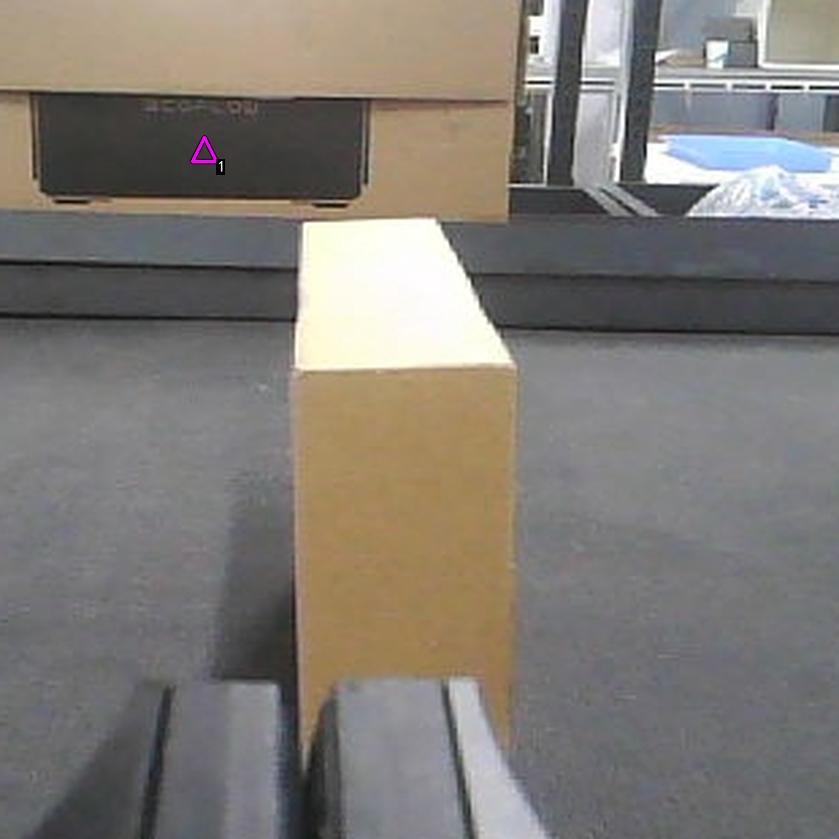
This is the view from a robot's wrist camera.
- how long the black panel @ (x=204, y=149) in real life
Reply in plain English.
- Somewhere around 9.7 inches.
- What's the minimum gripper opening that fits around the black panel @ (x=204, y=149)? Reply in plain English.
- About 2.8 inches.
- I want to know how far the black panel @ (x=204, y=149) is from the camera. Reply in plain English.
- Roughly 39.5 inches from the viewpoint.
